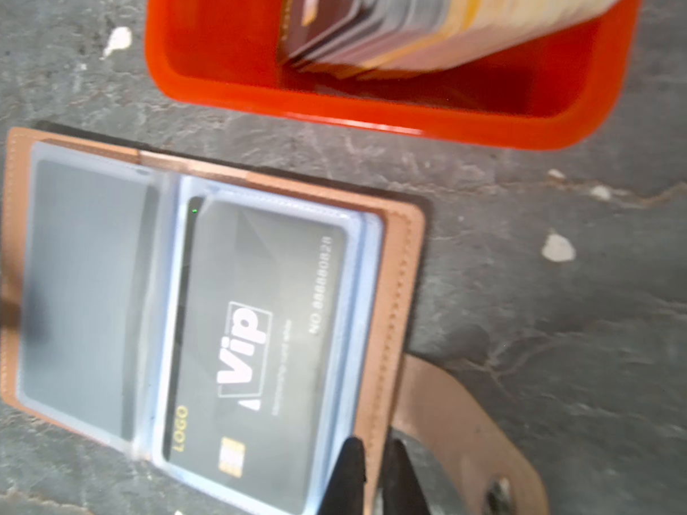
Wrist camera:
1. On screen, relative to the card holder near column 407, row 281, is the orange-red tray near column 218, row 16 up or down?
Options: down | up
up
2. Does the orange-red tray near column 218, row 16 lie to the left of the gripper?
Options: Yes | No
Yes
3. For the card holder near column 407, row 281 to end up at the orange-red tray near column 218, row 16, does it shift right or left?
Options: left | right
left
